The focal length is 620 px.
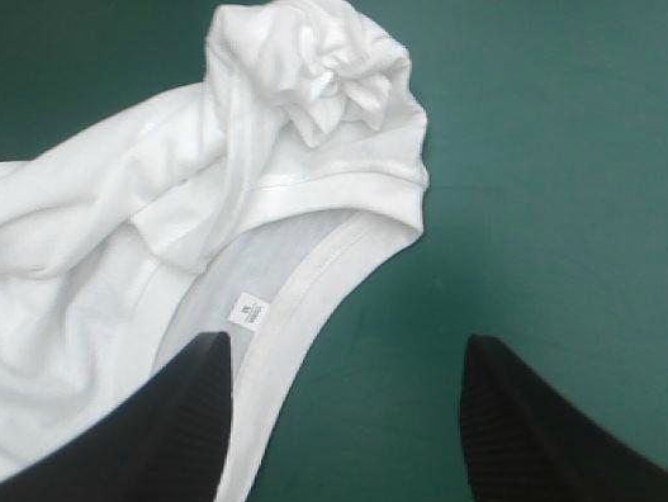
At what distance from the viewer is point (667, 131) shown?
282 mm

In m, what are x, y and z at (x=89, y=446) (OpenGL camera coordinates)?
(-0.031, -0.024, -0.081)

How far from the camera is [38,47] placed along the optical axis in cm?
33.8

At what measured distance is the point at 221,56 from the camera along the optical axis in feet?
0.904

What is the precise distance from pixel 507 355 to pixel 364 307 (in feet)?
0.630

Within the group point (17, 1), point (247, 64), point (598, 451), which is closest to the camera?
point (598, 451)

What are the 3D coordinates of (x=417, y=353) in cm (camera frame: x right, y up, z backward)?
(3.9, -4.8, -29.6)

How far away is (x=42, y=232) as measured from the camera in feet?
0.968

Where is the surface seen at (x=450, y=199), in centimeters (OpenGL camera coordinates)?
(5.6, 2.5, -29.7)

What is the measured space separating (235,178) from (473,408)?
7.61 inches

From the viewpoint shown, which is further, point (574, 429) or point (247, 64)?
point (247, 64)

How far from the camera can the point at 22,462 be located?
0.301 meters

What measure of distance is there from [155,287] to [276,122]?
0.099 metres

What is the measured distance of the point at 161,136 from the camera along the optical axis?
29.5 centimetres

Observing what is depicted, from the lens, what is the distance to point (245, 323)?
0.304 m

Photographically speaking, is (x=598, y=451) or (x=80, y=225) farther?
(x=80, y=225)

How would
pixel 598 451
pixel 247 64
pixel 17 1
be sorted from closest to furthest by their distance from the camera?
pixel 598 451
pixel 247 64
pixel 17 1

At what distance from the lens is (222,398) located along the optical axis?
114 millimetres

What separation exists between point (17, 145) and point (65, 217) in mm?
73

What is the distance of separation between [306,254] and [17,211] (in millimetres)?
135

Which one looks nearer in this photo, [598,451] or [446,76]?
[598,451]

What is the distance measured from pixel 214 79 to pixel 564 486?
245 mm

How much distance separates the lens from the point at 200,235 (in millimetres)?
301
